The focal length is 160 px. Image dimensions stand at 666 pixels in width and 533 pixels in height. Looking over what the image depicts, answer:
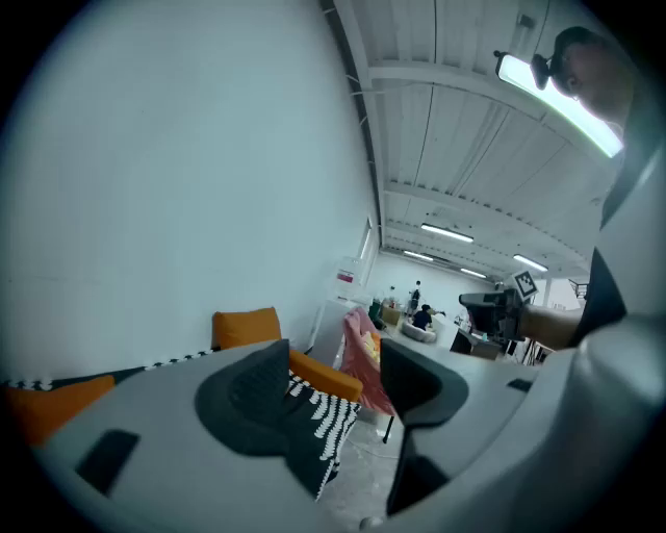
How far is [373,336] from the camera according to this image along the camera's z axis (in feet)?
4.475

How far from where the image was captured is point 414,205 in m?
2.857

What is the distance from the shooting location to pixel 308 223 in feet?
3.466

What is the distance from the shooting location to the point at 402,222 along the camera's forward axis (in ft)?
12.816

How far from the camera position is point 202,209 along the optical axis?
1.366 feet

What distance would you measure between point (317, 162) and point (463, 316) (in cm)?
570.9

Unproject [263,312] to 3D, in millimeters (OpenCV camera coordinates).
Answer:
(-371, 252, 784)

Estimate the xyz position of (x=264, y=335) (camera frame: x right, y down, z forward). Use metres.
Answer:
(-0.334, 0.342, 0.698)

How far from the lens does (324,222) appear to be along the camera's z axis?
126.3 cm

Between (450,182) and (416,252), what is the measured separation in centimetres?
357.5

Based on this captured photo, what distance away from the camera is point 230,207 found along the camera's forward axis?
51.3 centimetres

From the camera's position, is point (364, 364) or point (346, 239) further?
point (346, 239)

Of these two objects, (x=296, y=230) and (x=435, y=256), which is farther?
(x=435, y=256)

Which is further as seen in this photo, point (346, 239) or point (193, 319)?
point (346, 239)

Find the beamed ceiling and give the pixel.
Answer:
(458, 136)

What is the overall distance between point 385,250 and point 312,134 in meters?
5.313

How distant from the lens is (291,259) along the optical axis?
0.997 metres

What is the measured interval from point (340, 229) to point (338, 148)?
0.794 metres
